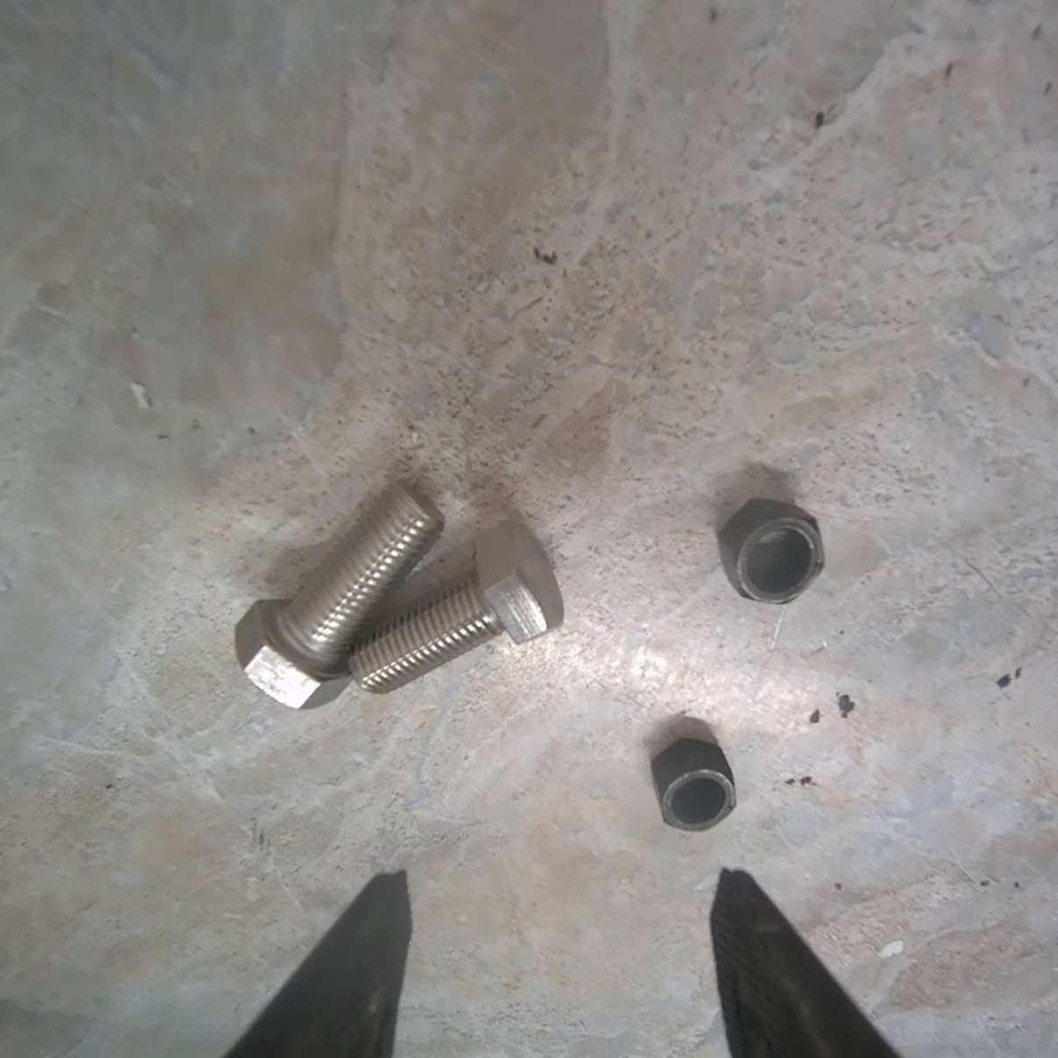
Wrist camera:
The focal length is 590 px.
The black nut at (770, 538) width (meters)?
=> Somewhere near 0.023 meters.
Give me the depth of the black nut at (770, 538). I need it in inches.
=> Estimated at 5.3 inches.
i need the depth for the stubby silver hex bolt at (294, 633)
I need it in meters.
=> The stubby silver hex bolt at (294, 633) sits about 0.128 meters away.
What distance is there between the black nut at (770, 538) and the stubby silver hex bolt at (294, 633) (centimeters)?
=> My estimate is 10.7 centimeters.
